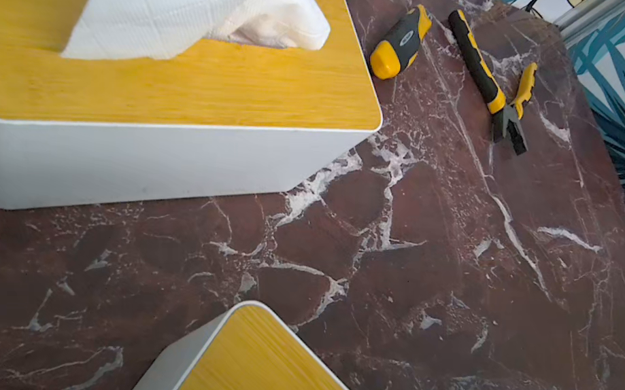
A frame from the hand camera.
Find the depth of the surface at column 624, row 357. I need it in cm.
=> Approx. 53.4 cm.
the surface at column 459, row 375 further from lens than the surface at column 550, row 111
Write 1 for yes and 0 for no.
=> 0
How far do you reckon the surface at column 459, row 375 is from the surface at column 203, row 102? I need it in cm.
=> Approx. 29.6 cm.
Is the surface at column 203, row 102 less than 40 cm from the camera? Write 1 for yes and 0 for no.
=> 1
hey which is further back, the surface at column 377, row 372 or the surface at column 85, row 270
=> The surface at column 377, row 372.
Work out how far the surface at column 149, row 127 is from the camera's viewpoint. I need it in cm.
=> Approx. 19.0 cm.
